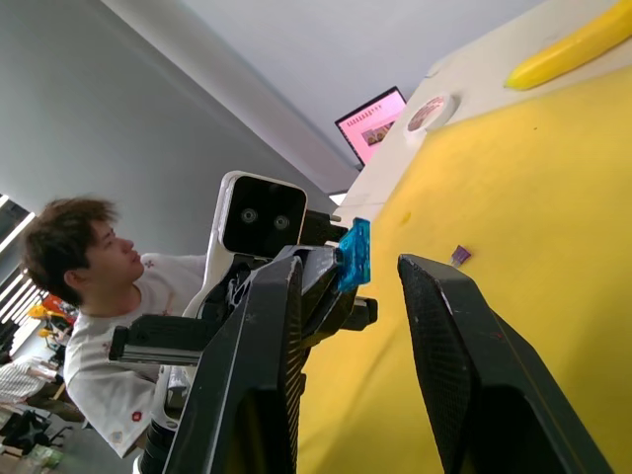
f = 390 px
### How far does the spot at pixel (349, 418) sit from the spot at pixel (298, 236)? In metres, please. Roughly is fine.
0.20

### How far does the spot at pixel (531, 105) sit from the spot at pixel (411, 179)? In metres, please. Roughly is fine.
0.18

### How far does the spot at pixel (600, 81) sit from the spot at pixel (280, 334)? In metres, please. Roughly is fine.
0.45

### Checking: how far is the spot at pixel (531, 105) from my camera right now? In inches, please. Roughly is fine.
17

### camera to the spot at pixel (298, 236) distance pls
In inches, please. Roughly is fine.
9

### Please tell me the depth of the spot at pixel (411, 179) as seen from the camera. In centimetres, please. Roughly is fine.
57

